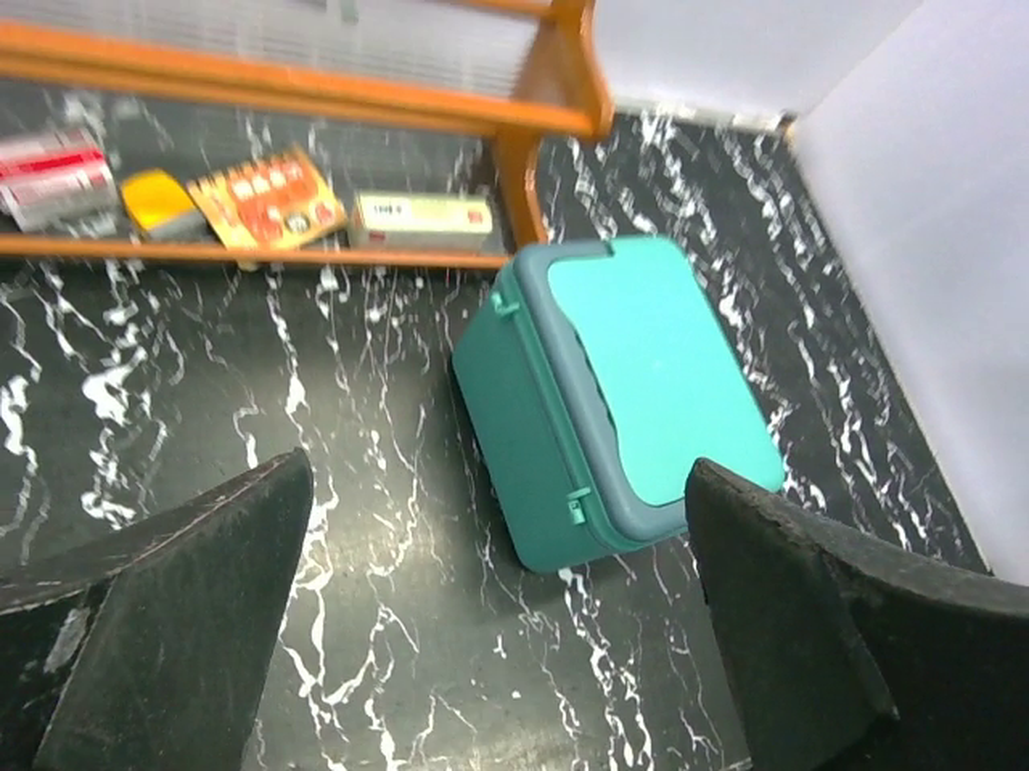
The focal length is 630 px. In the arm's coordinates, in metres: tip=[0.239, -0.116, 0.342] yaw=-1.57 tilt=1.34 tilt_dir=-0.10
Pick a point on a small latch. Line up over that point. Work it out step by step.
Small latch: at (581, 493)
Spot straight below the gripper: (309, 613)
Error right in the image ≈ 0.134 m
Error up in the image ≈ 0.061 m
Image right, in the arm's axes = (cos(yaw), sin(yaw)) = (cos(-1.57), sin(-1.57)) = (0.001, -1.000)
Image up, in the arm's axes = (-sin(yaw), cos(yaw)) = (1.000, 0.001)
Move = error right × image right + error up × image up = 0.134 × (0.001, -1.000) + 0.061 × (1.000, 0.001) = (0.061, -0.134) m
Goal = tip + move = (0.239, -0.116) + (0.061, -0.134) = (0.300, -0.250) m
Length of the move = √(0.061² + (-0.134)²) = 0.147 m
Lined up to begin with (within 0.02 m)? 0.147 ≥ 0.02, so no
